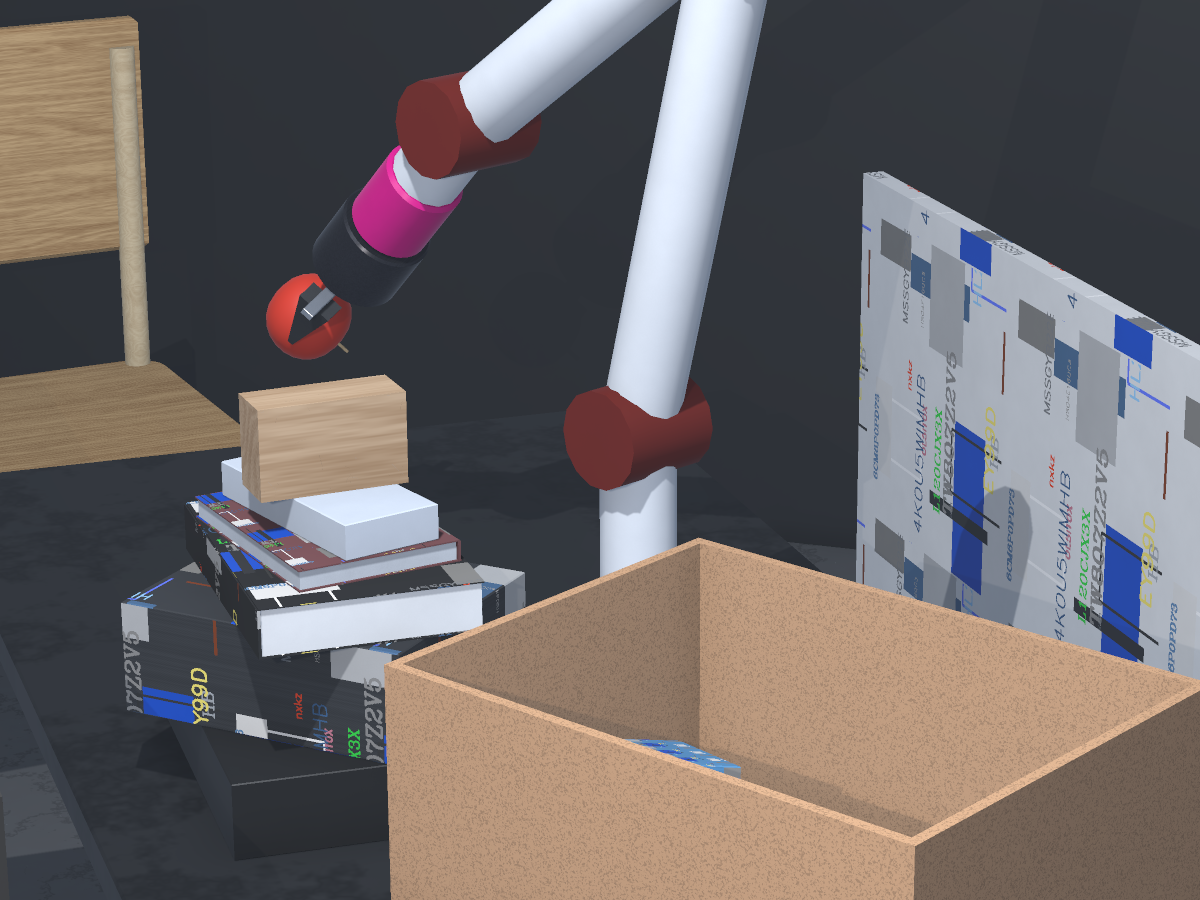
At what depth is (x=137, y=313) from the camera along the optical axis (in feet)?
12.10

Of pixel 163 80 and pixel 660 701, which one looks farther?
pixel 163 80

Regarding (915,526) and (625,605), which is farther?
(915,526)

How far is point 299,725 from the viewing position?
7.175ft

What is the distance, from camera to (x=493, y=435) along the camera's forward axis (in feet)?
9.84

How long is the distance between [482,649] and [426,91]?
1.655ft

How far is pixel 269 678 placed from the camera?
2187mm

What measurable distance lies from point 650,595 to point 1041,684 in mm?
281

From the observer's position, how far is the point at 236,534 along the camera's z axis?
2.23 m

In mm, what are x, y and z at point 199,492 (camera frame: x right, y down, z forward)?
(-345, 37, 2853)

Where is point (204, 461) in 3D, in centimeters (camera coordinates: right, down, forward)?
(-35.1, 1.0, 293.4)

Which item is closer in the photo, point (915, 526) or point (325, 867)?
point (325, 867)

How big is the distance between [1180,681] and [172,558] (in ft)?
3.27

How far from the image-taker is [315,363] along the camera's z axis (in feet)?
15.27

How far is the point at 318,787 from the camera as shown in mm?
2152

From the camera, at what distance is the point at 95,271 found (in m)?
4.73

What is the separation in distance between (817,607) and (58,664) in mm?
633
